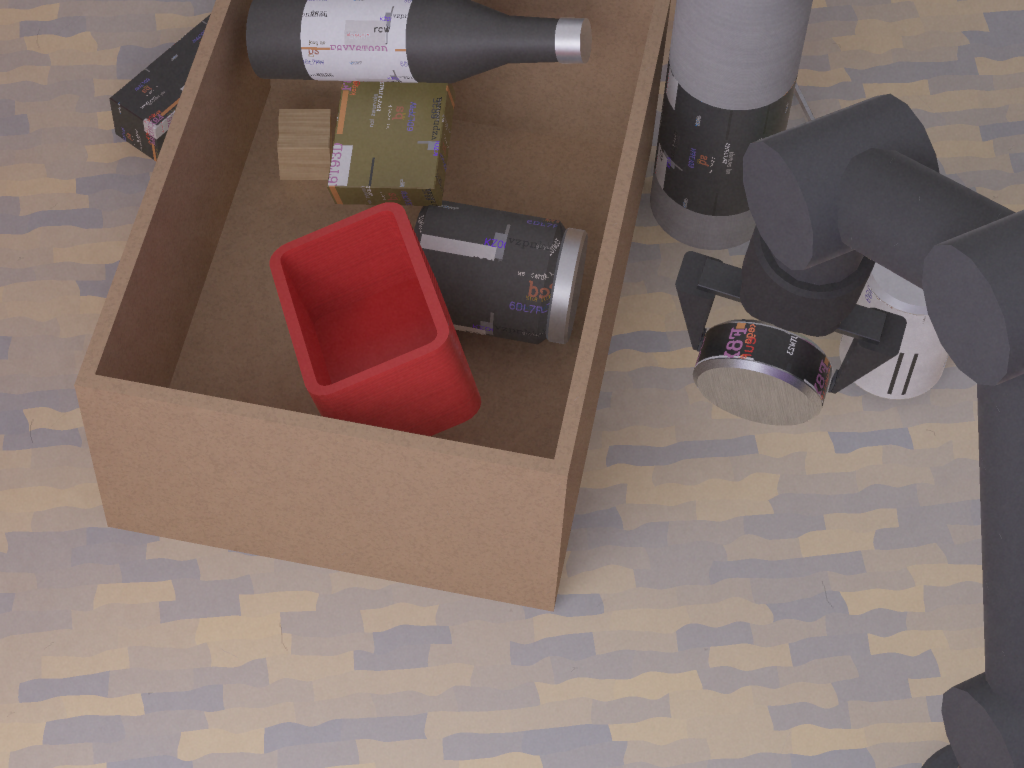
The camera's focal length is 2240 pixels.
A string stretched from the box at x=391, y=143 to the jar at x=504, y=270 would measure 0.4 feet.
